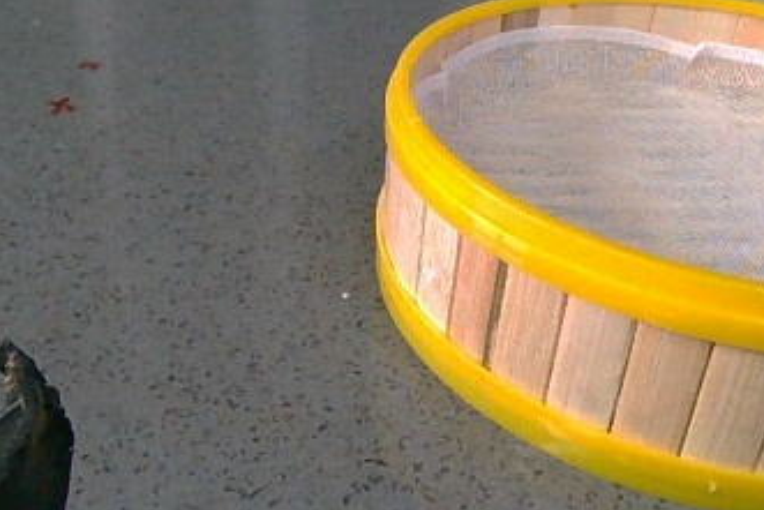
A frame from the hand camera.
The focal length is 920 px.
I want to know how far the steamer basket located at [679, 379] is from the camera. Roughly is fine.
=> Approximately 219 mm.
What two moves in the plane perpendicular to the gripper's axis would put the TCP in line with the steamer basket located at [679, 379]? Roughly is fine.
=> It's 67 mm right and 71 mm down in the gripper's frame.
